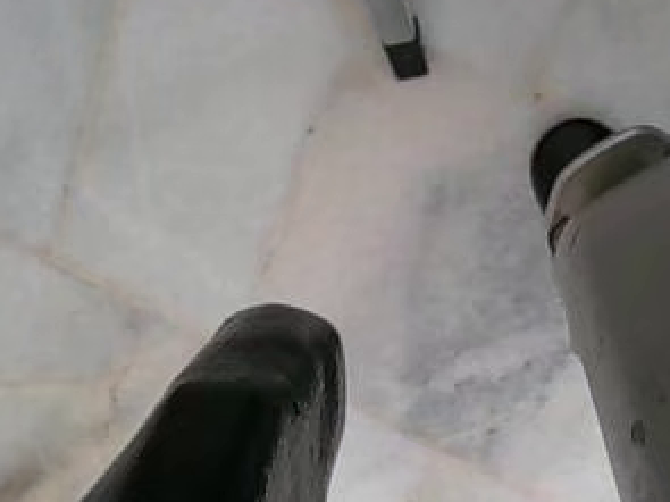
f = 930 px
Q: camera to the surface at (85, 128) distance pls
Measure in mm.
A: Roughly 655mm
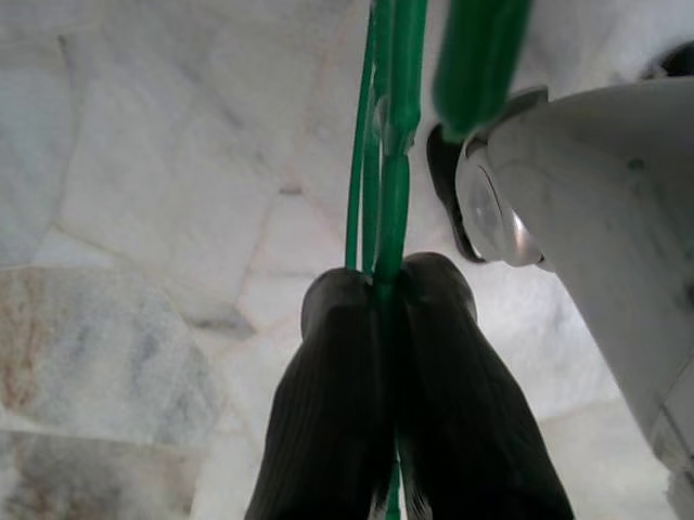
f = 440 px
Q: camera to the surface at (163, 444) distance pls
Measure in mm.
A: Roughly 776mm
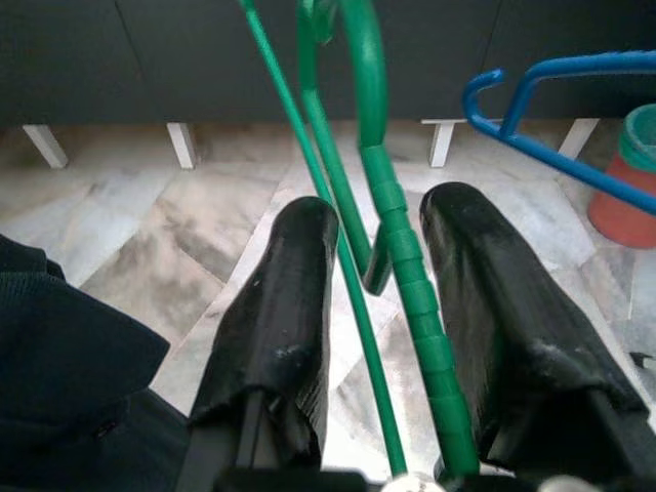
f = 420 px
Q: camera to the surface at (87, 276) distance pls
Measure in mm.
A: Roughly 995mm
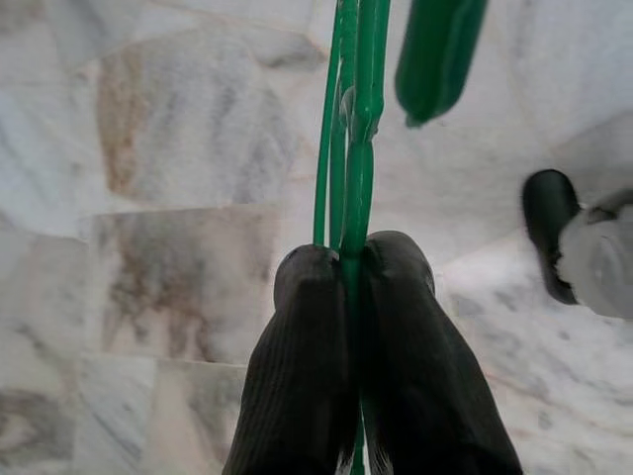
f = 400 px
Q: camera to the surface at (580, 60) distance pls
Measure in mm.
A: Roughly 554mm
